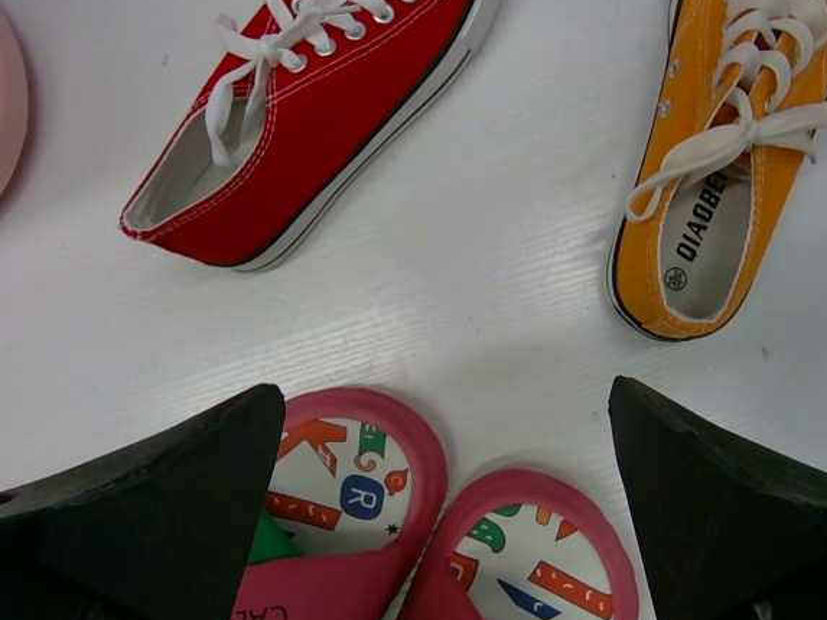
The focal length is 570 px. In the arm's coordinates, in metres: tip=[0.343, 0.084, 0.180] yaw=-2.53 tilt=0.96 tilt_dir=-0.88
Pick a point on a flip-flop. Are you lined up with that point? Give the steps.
Flip-flop: pixel (524, 580)
Spot straight below the gripper: (490, 380)
Error right in the image ≈ 0.016 m
Error up in the image ≈ -0.092 m
Image right, in the arm's axes = (cos(yaw), sin(yaw)) = (cos(-2.53), sin(-2.53)) = (-0.819, -0.574)
Image up, in the arm's axes = (-sin(yaw), cos(yaw)) = (0.574, -0.819)
Move = error right × image right + error up × image up = 0.016 × (-0.819, -0.574) + (-0.092) × (0.574, -0.819) = (-0.066, 0.066) m
Goal = tip + move = (0.343, 0.084) + (-0.066, 0.066) = (0.277, 0.150) m
Length of the move = √((-0.066)² + 0.066²) = 0.093 m
Lined up (within 0.02 m)? 0.093 ≥ 0.02, so no
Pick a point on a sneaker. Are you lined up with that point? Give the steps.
Sneaker: pixel (348, 52)
Spot straight below the gripper: (490, 380)
Error right in the image ≈ -0.056 m
Error up in the image ≈ 0.149 m
Image right, in the arm's axes = (cos(yaw), sin(yaw)) = (cos(-2.53), sin(-2.53)) = (-0.819, -0.574)
Image up, in the arm's axes = (-sin(yaw), cos(yaw)) = (0.574, -0.819)
Move = error right × image right + error up × image up = -0.056 × (-0.819, -0.574) + 0.149 × (0.574, -0.819) = (0.131, -0.090) m
Goal = tip + move = (0.343, 0.084) + (0.131, -0.090) = (0.474, -0.006) m
Length of the move = √(0.131² + (-0.090)²) = 0.159 m
Lined up (within 0.02 m)? 0.159 ≥ 0.02, so no
